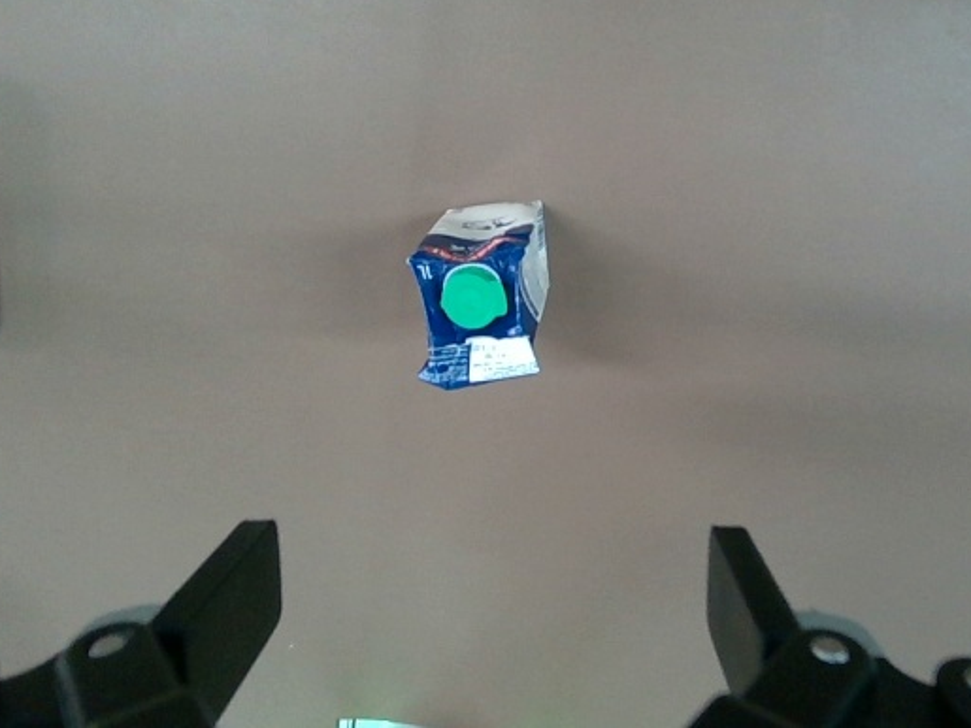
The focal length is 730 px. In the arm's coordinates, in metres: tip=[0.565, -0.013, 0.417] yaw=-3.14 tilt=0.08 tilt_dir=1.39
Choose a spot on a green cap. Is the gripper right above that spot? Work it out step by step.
Green cap: at (476, 298)
Where the gripper would land: (535, 277)
Error right in the picture ≈ -0.028 m
Error up in the picture ≈ 0.005 m (measured parallel to the ground, though from here the point appears below the landing spot)
Picture right, in the arm's axes = (cos(yaw), sin(yaw)) = (cos(-3.14), sin(-3.14)) = (-1.000, -0.002)
Picture up, in the arm's axes = (-sin(yaw), cos(yaw)) = (0.002, -1.000)
Move = error right × picture right + error up × picture up = -0.028 × (-1.000, -0.002) + 0.005 × (0.002, -1.000) = (0.028, -0.005) m
Target = tip + move = (0.565, -0.013) + (0.028, -0.005) = (0.593, -0.018) m
Length of the move = √(0.028² + (-0.005)²) = 0.028 m
Lined up (within 0.02 m)? 0.028 ≥ 0.02, so no
